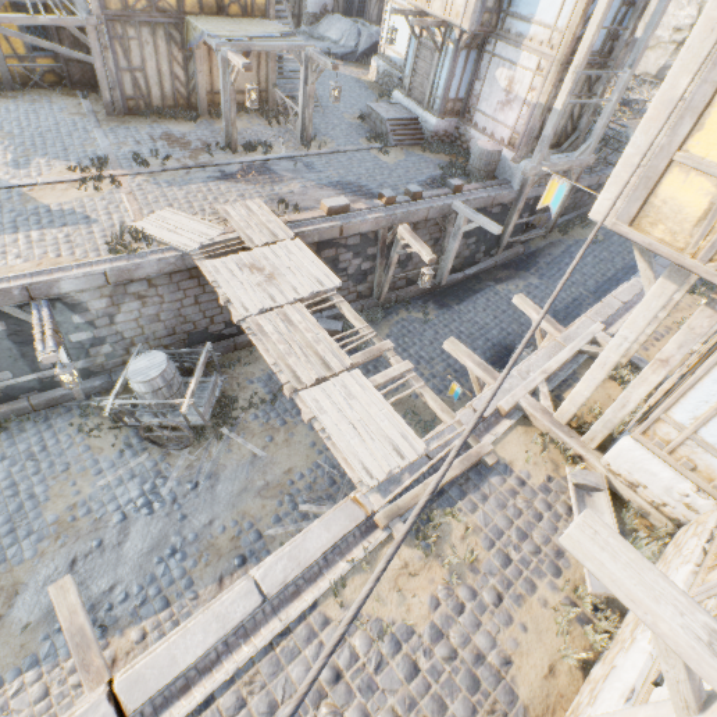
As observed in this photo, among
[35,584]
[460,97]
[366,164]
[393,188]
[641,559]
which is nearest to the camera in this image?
[641,559]

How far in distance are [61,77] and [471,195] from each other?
615 inches

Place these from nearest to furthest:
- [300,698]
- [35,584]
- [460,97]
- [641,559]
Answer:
1. [300,698]
2. [641,559]
3. [35,584]
4. [460,97]

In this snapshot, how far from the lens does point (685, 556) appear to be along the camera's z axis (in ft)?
20.4

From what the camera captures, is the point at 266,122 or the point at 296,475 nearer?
the point at 296,475

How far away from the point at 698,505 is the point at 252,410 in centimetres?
918

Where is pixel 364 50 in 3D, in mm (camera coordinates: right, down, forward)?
(342, -17287, 23647)

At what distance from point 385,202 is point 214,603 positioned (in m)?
10.8

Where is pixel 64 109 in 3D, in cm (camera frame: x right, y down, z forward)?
(-1016, -864, 1460)

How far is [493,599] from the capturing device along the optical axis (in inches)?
250

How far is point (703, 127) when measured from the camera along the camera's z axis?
448 centimetres

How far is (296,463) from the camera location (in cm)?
1085

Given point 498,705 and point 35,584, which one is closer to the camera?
point 498,705

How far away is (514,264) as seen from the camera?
56.6ft

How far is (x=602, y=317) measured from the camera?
10781 millimetres

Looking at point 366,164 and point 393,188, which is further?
point 366,164

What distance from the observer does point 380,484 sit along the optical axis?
706cm

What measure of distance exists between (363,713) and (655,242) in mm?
6406

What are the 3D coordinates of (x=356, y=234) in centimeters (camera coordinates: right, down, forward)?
(-7, -372, 1291)

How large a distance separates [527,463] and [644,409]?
8.16 feet

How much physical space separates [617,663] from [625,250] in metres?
16.6

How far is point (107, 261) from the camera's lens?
31.8 ft

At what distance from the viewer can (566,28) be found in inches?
484
